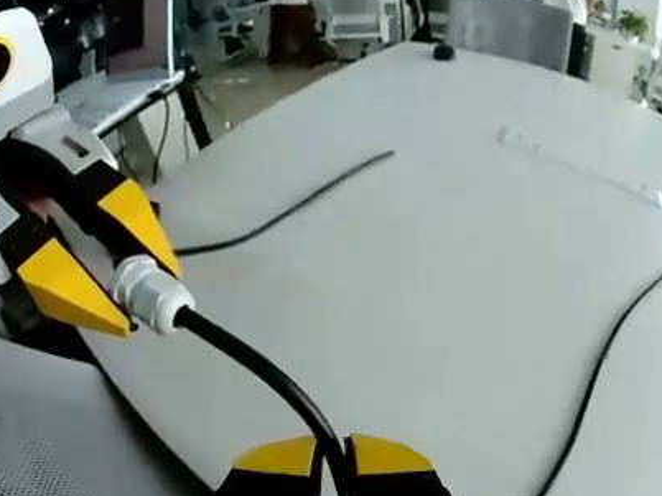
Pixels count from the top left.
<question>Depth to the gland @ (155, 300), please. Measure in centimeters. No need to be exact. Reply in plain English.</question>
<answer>The distance between the lens and the gland @ (155, 300) is 10 centimeters.</answer>
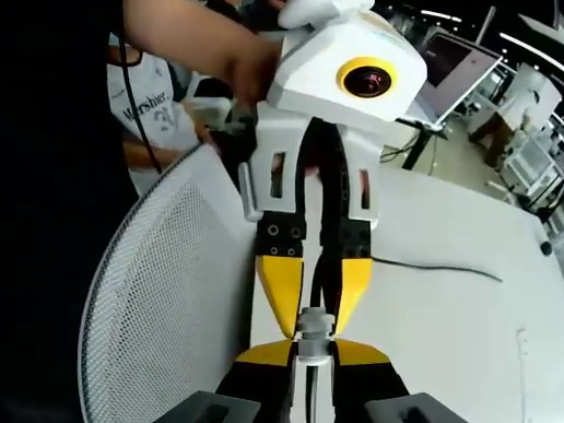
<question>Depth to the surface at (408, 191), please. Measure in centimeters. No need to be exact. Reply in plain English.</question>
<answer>The distance between the lens and the surface at (408, 191) is 47 centimeters.</answer>
